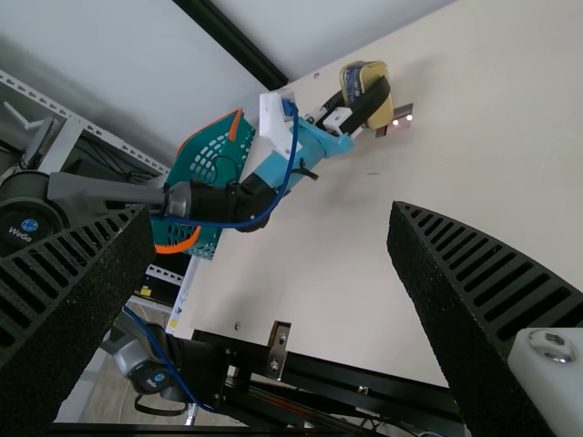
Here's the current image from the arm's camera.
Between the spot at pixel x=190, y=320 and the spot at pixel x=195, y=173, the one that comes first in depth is the spot at pixel x=190, y=320.
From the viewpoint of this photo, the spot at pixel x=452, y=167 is 18 inches away.
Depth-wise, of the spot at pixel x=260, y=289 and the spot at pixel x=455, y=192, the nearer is the spot at pixel x=455, y=192.
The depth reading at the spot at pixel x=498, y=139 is 17 inches.
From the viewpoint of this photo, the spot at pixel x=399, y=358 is 16 inches away.
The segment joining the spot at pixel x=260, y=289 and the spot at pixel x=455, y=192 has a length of 14 inches.
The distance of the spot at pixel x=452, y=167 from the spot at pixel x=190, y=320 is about 23 inches.
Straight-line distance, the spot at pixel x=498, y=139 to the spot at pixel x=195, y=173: 32 inches.
